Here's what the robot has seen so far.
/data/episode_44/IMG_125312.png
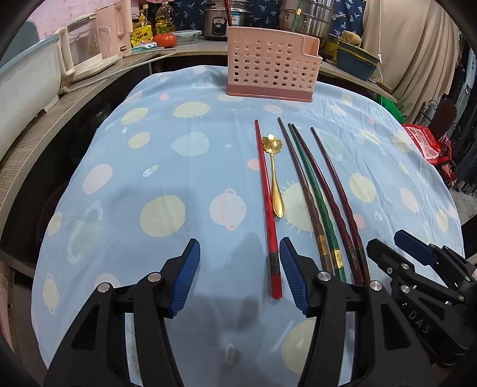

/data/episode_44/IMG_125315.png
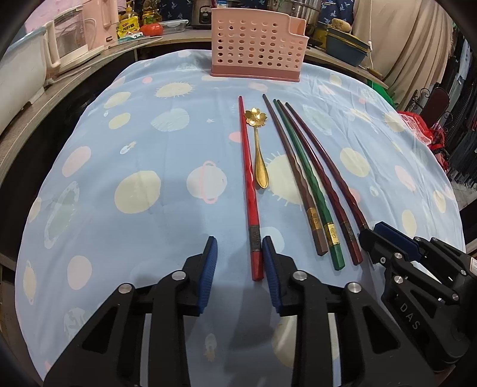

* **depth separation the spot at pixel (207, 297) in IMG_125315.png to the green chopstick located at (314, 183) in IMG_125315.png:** 86 mm
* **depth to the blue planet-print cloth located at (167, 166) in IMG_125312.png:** 202 mm
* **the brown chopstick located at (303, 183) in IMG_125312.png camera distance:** 199 mm
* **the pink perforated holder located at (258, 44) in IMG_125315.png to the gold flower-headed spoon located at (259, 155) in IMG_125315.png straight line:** 245 mm
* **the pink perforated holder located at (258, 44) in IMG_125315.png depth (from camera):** 253 mm
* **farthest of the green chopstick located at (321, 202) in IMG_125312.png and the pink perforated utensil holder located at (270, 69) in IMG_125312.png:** the pink perforated utensil holder
